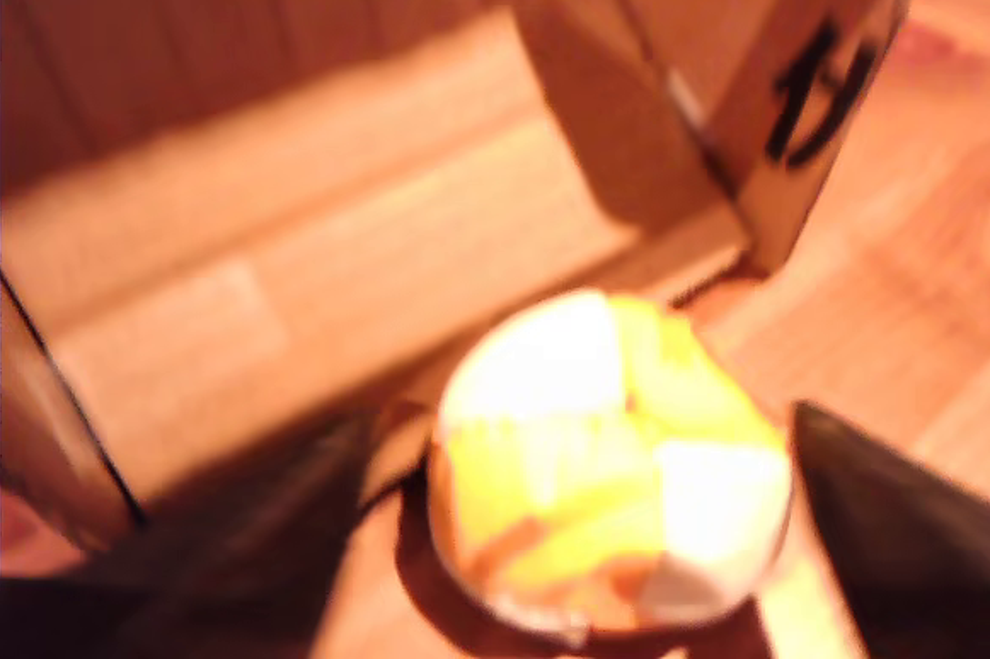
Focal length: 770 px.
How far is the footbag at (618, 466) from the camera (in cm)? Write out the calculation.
True size ≈ 4.9 cm
Opposite edges: (473, 595), (723, 373)
Size in pixels = √((723 - 473)² + (595 - 373)²) = 334 px
Distance from the camera = focal length · true size / size in pixels = 770 · 4.9 / 334 = 11.3 cm
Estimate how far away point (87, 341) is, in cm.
12.9
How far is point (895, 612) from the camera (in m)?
0.095
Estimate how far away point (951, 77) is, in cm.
24.1
